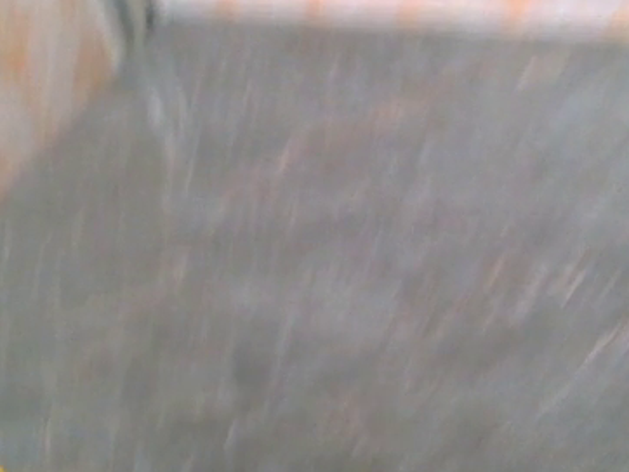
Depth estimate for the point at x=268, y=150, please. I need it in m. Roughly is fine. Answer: 0.38 m
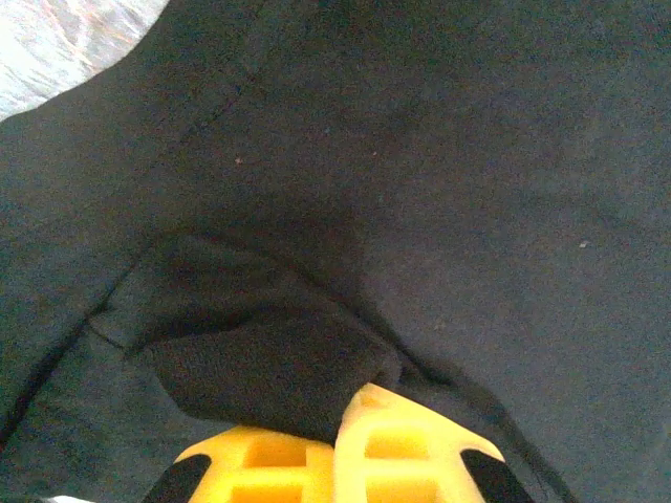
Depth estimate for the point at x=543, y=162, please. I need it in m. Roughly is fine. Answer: 0.15 m
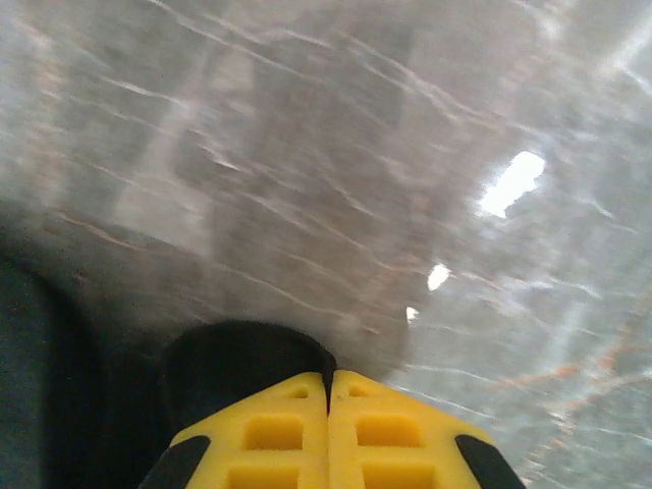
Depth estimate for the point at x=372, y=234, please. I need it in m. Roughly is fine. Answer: 0.08 m
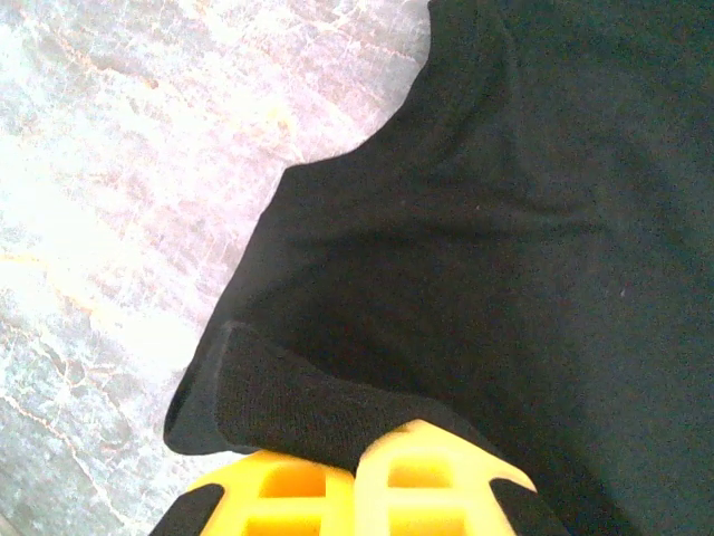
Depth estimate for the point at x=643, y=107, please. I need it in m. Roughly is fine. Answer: 0.23 m
